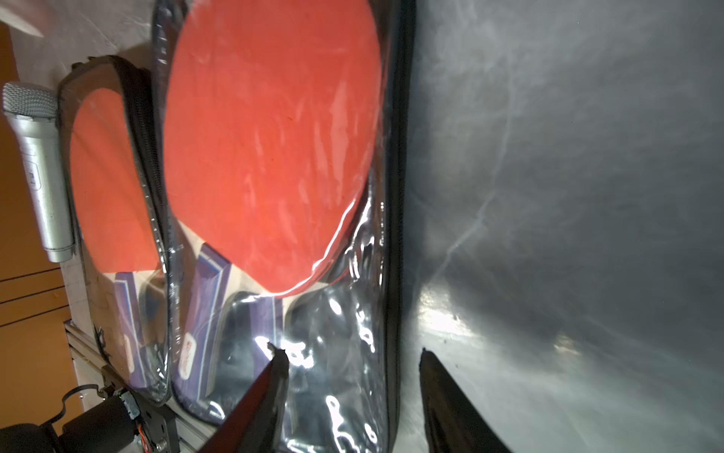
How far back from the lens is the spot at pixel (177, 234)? The distance between the lens and the spot at pixel (177, 234) is 16.8 centimeters.
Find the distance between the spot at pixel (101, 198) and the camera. The camera depth at the spot at pixel (101, 198) is 22.5 centimeters.
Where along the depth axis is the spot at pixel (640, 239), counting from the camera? The spot at pixel (640, 239) sits 8.1 centimeters from the camera.
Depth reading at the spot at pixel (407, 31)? From where the picture was taken, the spot at pixel (407, 31) is about 9.6 centimeters away.
